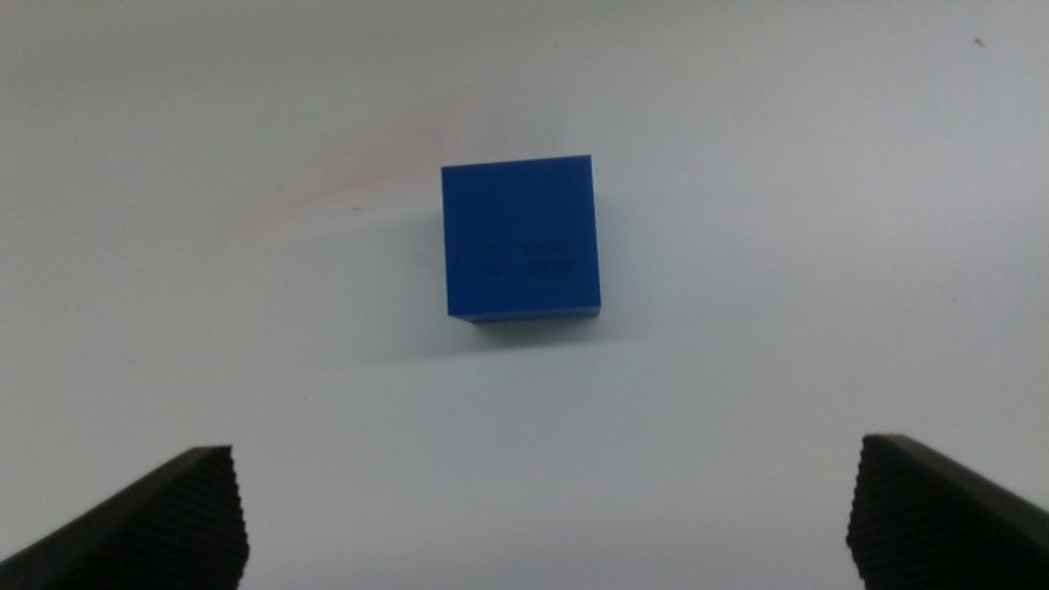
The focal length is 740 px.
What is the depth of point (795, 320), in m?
0.281
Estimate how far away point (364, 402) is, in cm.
29.5
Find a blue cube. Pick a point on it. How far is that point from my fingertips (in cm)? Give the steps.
Where the fingertips would meet: at (559, 498), depth ≈ 11.9 cm
Blue cube: at (518, 204), depth ≈ 24.0 cm
Forward = object depth − fingertip depth = 24.0 − 11.9 = 12.1 cm
Right of the fingertips ≈ -0.6 cm
Down from the fingertips ≈ -6.3 cm
Distance = √(forward² + right² + down²) = √(12.1² + (-0.6)² + (-6.3)²) = 13.7 cm
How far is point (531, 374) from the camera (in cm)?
28.9
